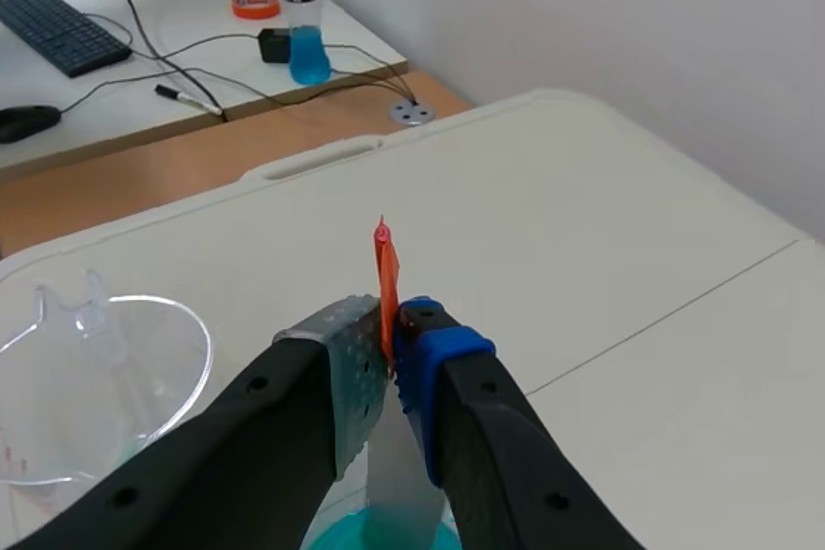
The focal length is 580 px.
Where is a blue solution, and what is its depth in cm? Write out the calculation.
Position in the image: (309, 63)
Edges: (310, 27), (310, 84)
Size in pixels = 84 - 27 = 57 px
True size ≈ 8.6 cm
Depth = focal length · true size / size in pixels = 580 · 8.6 / 57 = 87.5 cm
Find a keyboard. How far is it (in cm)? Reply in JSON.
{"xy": [50, 27], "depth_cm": 100.1}
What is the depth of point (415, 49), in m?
1.01
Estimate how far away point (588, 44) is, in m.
0.69
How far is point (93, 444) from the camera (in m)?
0.30
